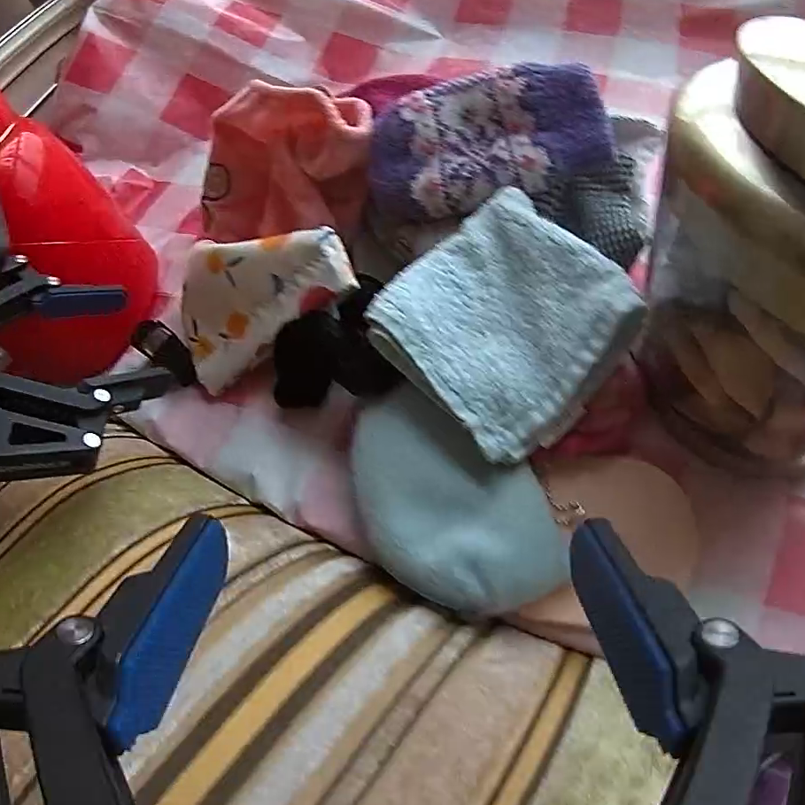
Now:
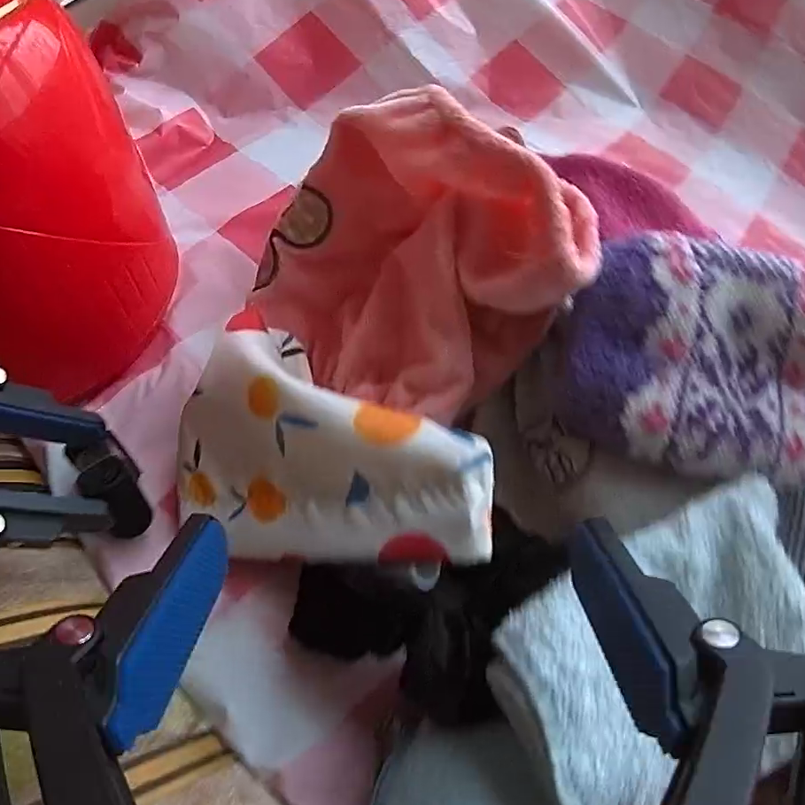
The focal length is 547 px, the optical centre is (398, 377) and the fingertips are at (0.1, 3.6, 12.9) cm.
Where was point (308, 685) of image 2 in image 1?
[302, 434]
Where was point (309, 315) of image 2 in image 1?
[237, 234]
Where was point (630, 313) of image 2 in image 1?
[396, 142]
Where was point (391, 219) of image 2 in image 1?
[263, 161]
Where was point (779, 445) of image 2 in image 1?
[514, 165]
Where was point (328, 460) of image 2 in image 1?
[256, 274]
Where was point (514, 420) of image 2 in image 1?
[375, 237]
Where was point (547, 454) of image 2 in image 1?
[395, 244]
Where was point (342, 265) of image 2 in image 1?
[248, 202]
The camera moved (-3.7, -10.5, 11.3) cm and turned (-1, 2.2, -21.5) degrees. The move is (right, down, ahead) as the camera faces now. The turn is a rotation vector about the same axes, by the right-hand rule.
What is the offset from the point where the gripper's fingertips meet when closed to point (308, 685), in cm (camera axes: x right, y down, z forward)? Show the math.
In image 1: (302, 434)
Lens distortion: too large to triangulate
Estimated depth: about 16.7 cm
Right of the camera: about -3.1 cm
Down from the camera: about 10.7 cm
From the fingertips = (right, down, depth) - fingertips = (-3.1, 10.7, 16.7) - (0.1, 3.6, 12.9) = (-3.2, 7.1, 3.8) cm
Between the fingers? no
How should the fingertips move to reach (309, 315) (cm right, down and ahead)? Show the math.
In image 1: (237, 234)
Lens distortion: too large to triangulate
Estimated depth: about 20.7 cm
Right of the camera = (x - centre x) * depth / focal length = (309 - 398) * 20.7 / 547 = -3.4 cm
Down from the camera = (y - centre y) * depth / focal length = (315 - 377) * 20.7 / 547 = -2.3 cm
From the fingertips = (right, down, depth) - fingertips = (-3.4, -2.3, 20.7) - (0.1, 3.6, 12.9) = (-3.5, -5.9, 7.8) cm
Between the fingers? no
